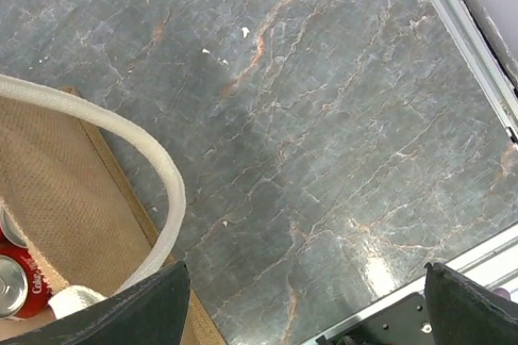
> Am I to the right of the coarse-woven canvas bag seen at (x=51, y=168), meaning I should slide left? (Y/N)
Y.
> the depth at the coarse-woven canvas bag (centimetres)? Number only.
28.1
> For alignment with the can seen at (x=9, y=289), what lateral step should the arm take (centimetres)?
left: 24.6
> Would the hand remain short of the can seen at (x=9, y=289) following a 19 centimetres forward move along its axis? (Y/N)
N.
